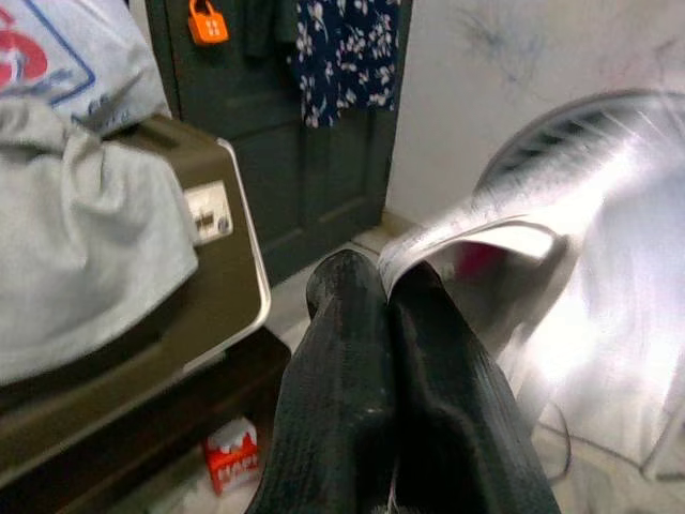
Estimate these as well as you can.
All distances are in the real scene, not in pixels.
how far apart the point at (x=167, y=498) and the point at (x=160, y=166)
71.5 cm
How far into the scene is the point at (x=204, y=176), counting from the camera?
42.2 cm
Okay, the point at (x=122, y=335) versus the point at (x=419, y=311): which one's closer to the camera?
The point at (x=419, y=311)
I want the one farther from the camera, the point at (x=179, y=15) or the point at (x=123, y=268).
The point at (x=179, y=15)
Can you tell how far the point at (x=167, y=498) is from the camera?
81.4 cm
